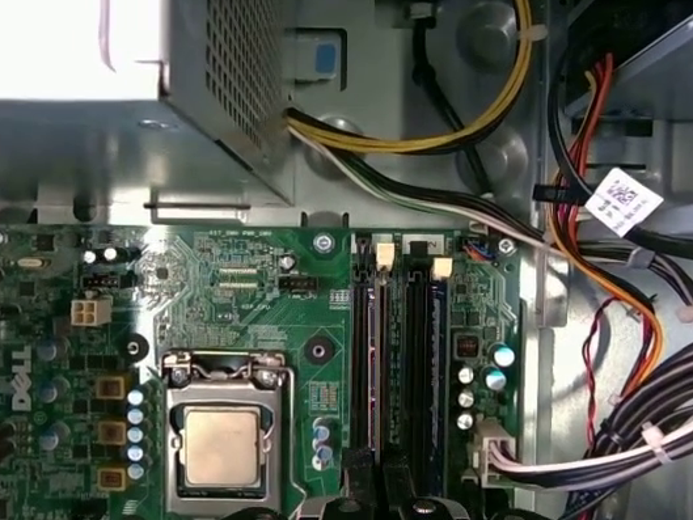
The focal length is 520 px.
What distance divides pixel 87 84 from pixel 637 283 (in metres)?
0.220

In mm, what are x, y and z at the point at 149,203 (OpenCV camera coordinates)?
(-78, -22, 206)

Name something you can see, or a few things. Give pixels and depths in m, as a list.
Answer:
- cpu socket [223, 444]: 0.203 m

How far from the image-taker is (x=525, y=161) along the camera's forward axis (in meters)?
0.214

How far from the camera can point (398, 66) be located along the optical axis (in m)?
0.217

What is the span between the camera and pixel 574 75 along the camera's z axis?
7.45 inches

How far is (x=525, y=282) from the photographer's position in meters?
0.214

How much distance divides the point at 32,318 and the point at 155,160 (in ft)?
0.452

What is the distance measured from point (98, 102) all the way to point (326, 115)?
0.156 meters

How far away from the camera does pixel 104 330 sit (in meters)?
0.208

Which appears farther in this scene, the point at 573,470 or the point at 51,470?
the point at 51,470

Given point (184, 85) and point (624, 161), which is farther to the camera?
point (624, 161)

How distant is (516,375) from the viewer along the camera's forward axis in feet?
0.666

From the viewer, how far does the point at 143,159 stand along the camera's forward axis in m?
0.110

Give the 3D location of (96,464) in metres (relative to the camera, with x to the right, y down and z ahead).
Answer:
(-0.102, 0.083, 0.208)

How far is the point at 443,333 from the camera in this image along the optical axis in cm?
19.6

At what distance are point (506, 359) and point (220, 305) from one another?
4.49 inches

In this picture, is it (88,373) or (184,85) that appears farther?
(88,373)
